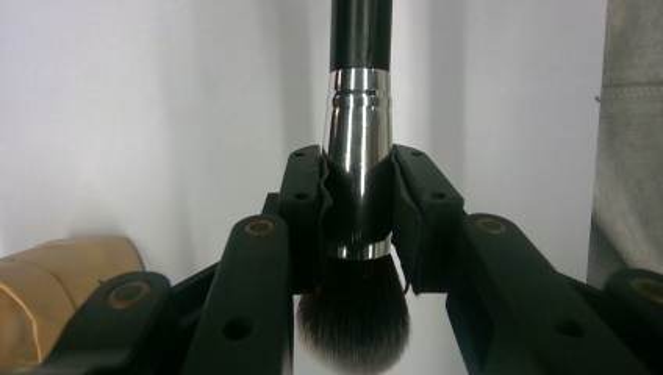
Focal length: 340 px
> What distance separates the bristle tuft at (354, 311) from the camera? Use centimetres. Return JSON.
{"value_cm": 9.0}
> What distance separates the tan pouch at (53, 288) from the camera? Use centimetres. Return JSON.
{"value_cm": 15.2}
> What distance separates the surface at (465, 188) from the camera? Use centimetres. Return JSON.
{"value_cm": 19.6}
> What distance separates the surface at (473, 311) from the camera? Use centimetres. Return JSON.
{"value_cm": 6.6}
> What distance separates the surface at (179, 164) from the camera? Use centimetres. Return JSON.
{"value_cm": 20.5}
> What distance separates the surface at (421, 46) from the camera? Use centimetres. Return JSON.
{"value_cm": 18.7}
